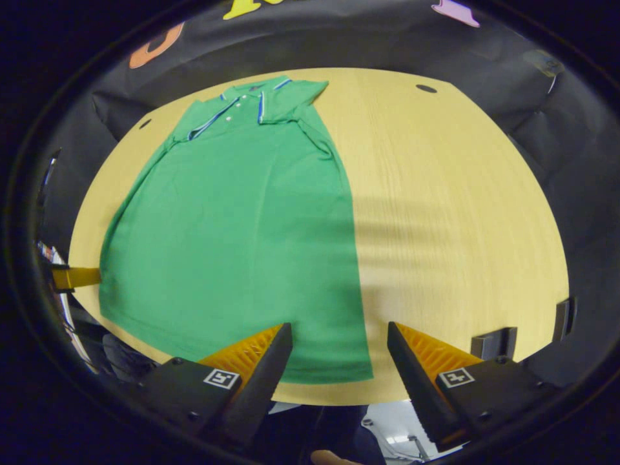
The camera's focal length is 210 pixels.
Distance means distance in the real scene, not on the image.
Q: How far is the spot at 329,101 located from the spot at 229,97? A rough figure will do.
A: 25 cm
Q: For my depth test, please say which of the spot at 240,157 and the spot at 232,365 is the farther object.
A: the spot at 240,157
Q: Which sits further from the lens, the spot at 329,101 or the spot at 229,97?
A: the spot at 229,97
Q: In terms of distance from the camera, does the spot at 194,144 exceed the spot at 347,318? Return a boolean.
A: true
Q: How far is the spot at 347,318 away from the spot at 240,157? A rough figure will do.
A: 24 cm
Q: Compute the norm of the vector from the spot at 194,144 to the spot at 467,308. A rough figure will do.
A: 45 cm
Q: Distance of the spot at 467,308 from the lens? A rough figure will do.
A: 14 cm
